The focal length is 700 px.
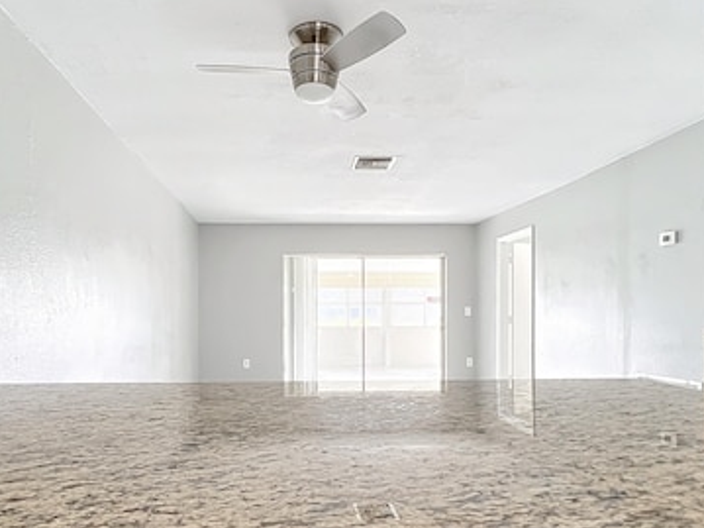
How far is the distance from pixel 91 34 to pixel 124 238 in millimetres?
1845

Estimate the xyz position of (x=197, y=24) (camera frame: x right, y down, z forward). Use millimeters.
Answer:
(-586, -892, 2648)

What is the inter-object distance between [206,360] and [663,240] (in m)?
5.55

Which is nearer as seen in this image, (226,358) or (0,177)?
(0,177)

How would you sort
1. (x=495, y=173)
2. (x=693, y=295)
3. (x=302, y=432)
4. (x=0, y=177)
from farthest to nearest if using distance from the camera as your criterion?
(x=495, y=173) → (x=693, y=295) → (x=0, y=177) → (x=302, y=432)

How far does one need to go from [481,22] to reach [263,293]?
6262 mm

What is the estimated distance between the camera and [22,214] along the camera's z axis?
2.56m

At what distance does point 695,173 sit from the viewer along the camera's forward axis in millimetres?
4335

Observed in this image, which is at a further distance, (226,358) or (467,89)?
(226,358)

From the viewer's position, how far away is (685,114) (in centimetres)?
416

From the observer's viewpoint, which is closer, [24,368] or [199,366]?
[24,368]

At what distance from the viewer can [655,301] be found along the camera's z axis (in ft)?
15.5

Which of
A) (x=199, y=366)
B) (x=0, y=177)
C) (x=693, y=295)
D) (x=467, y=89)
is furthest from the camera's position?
(x=199, y=366)

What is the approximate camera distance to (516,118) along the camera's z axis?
4147mm

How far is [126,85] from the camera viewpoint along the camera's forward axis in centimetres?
333

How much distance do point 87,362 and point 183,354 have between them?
3.54 metres

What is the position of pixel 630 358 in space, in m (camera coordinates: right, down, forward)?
(1.94, 0.67, 4.99)

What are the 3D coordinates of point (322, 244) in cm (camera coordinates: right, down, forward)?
(-38, -23, 879)

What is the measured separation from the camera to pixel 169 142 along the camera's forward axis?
4469mm

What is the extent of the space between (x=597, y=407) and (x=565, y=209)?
528cm

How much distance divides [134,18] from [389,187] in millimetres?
3854

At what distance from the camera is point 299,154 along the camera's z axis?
16.1ft

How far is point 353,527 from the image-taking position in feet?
1.59
